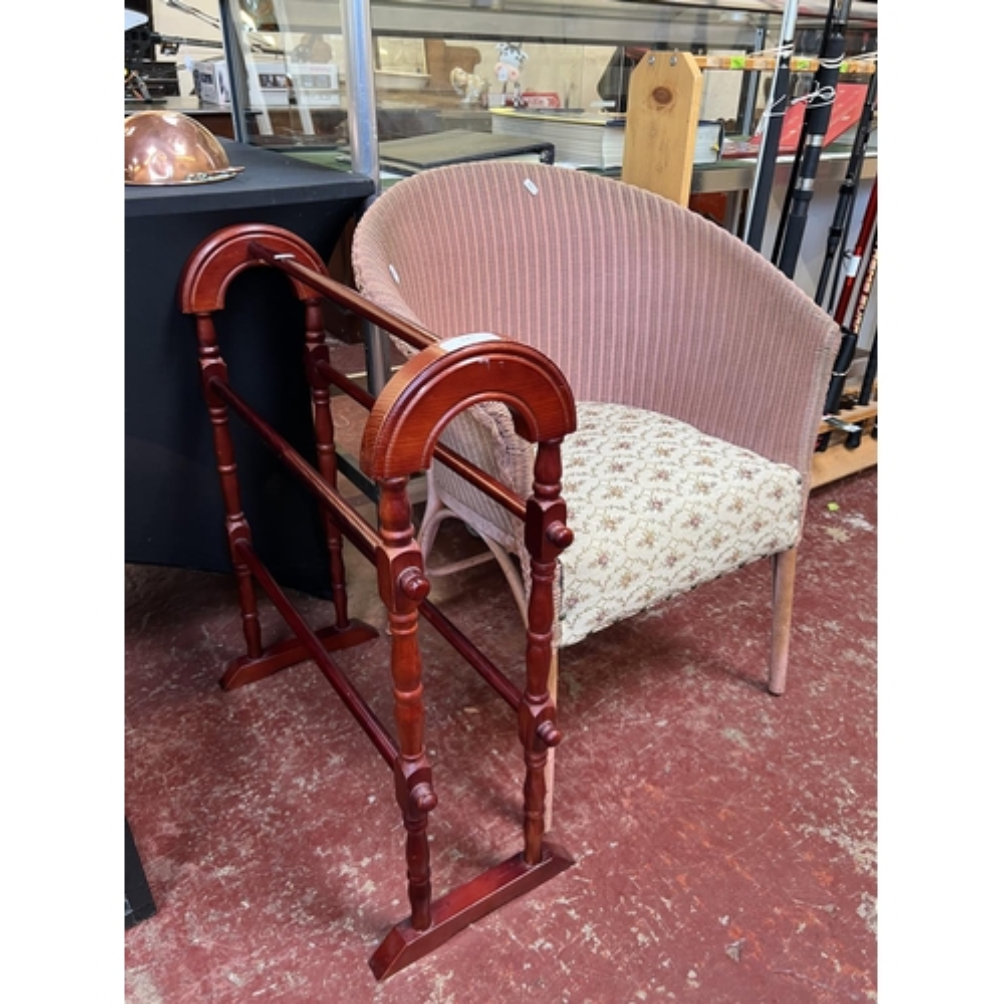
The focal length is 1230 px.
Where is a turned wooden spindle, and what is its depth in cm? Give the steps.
Pixel: (408, 683)
Endpoints: (392, 478), (424, 928)
Span in pixels = sqrt((424 - 392)^2 + (928 - 478)^2) = 451 px
Physical span: about 54.7 cm
Distance = focal length * physical span / span in pixels = 1230 * 54.7 / 451 = 149.2 cm
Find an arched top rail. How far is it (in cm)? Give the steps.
Pixel: (458, 392)
Endpoints: (364, 430), (559, 370)
Span in pixels = sqrt((559 - 364)^2 + (430 - 370)^2) = 204 px
Physical span: about 22.9 cm
Distance = focal length * physical span / span in pixels = 1230 * 22.9 / 204 = 138.1 cm
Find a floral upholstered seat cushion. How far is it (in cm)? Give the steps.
Pixel: (661, 513)
Endpoints: (561, 559), (790, 466)
Span in pixels = sqrt((790 - 561)^2 + (559 - 466)^2) = 247 px
Physical span: about 37.2 cm
Distance = focal length * physical span / span in pixels = 1230 * 37.2 / 247 = 185.2 cm
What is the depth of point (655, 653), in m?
2.267
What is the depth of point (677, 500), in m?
1.835
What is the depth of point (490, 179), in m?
2.068
